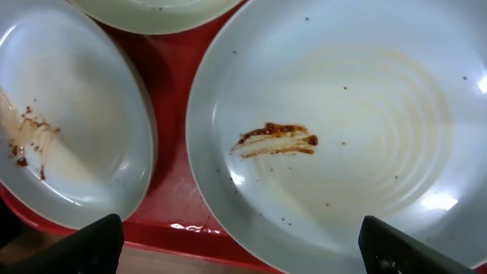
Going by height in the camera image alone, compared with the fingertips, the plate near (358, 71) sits higher.
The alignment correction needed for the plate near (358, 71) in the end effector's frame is 7 centimetres right and 5 centimetres up.
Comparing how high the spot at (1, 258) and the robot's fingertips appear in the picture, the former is lower.
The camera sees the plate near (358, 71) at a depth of 14 centimetres.
